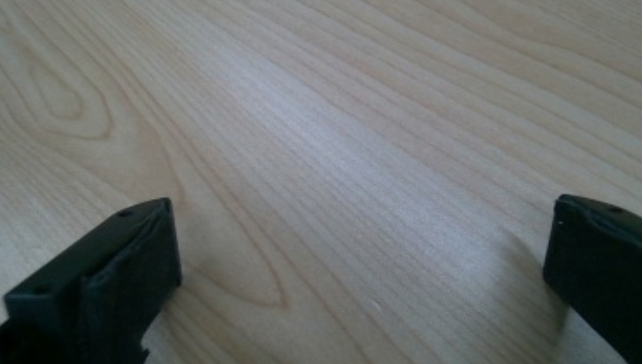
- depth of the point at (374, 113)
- 0.117 metres
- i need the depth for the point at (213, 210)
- 0.102 metres
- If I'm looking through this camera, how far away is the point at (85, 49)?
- 0.130 metres
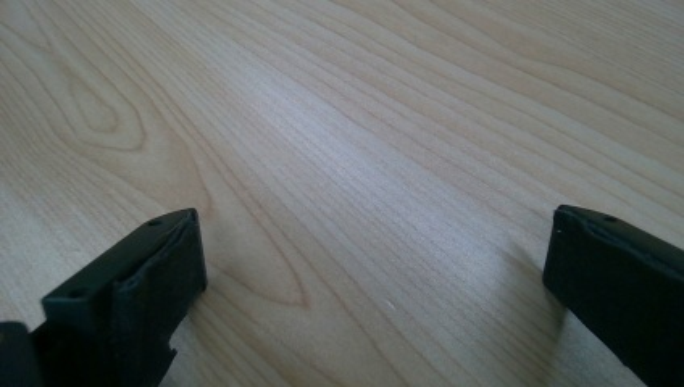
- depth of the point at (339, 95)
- 0.123 metres
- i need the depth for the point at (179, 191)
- 0.106 metres
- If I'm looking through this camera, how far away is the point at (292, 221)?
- 0.102 metres
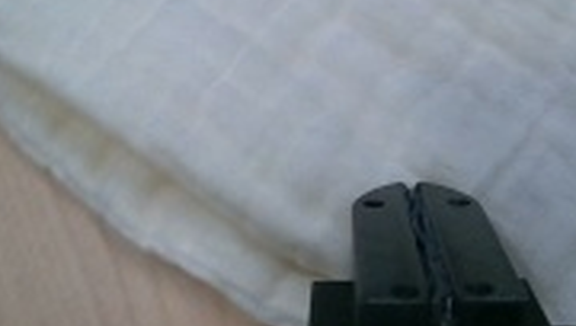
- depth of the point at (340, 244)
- 0.099 metres
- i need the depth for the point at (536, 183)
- 0.100 metres
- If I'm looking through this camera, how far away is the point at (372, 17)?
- 0.124 metres
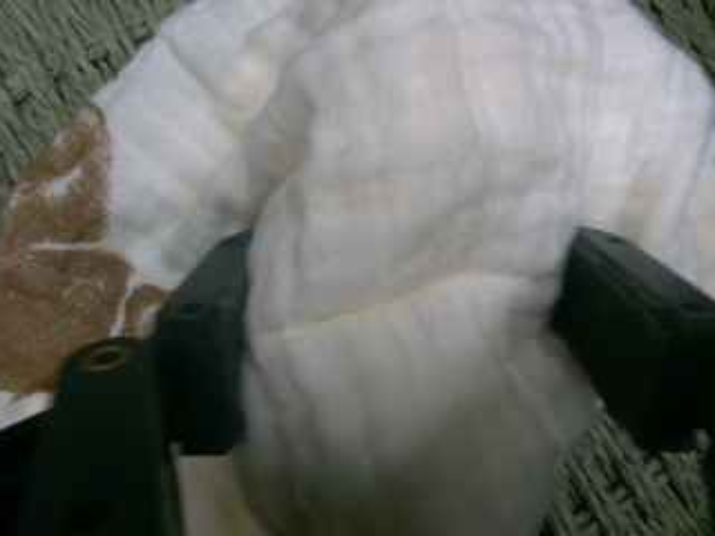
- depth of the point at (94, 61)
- 0.115 metres
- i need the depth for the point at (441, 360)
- 0.077 metres
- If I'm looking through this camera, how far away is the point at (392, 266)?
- 0.079 metres
